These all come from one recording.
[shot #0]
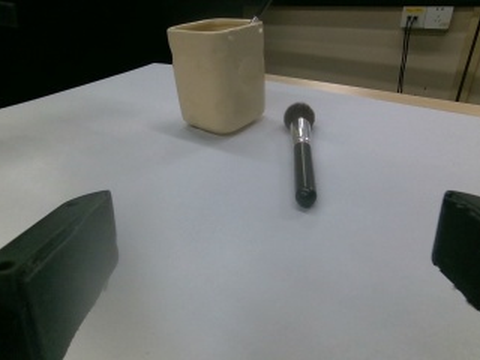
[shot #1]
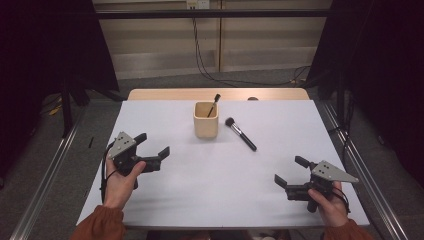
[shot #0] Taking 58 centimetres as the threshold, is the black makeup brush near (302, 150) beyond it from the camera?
No

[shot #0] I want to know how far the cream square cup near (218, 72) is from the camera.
32.0 centimetres

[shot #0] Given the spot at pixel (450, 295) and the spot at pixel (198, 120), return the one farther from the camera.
The spot at pixel (198, 120)

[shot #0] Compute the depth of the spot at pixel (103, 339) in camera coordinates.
16.9 centimetres

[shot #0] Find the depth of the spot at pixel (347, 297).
17.8 centimetres

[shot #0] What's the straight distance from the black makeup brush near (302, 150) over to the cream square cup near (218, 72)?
11.5 centimetres

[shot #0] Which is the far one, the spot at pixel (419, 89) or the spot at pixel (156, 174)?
The spot at pixel (419, 89)

